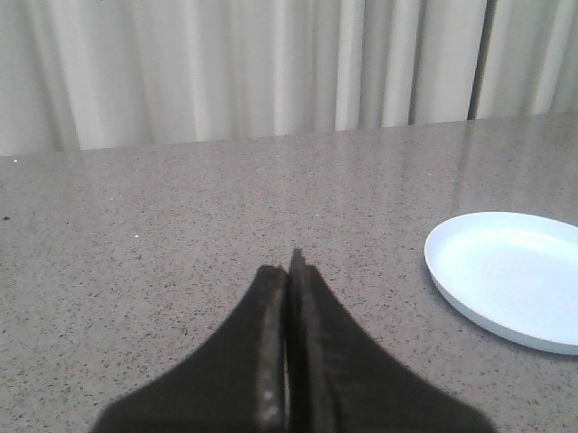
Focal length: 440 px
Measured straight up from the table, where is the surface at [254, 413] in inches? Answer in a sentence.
It's 8.0 inches up.

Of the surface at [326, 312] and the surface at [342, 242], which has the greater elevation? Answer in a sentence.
The surface at [326, 312] is higher.

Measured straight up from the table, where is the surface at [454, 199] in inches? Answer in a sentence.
Its height is 0.0 inches.

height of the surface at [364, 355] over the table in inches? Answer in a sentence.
It's 7.7 inches up.

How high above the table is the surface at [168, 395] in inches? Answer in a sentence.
It's 8.0 inches up.

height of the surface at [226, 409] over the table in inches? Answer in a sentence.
Its height is 8.0 inches.

